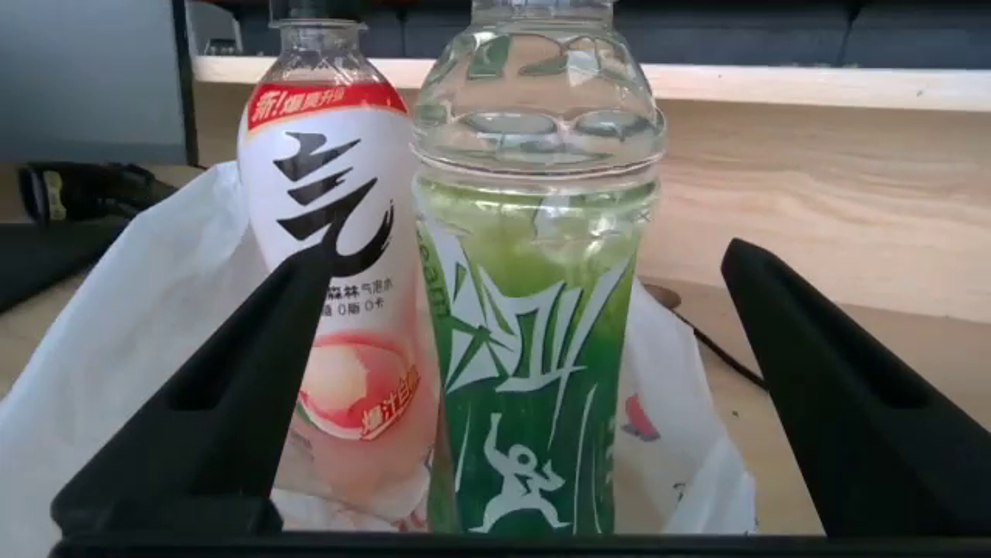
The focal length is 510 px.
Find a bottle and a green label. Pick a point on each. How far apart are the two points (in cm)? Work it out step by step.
Bottle: pixel (538, 121), depth ~ 11.0 cm
Green label: pixel (528, 307), depth ~ 12.4 cm
Gap across the image ~ 4.1 cm
Depth gap = 12.4 - 11.0 = 1.4 cm
Straight-line distance = sqrt(gap across the image**2 + depth gap**2) = sqrt(4.1**2 + 1.4**2) = 4.3 cm
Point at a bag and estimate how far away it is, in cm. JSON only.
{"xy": [180, 270], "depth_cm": 22.8}
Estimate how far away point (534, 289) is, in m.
0.12
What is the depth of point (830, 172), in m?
0.38
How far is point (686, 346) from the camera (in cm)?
21.2
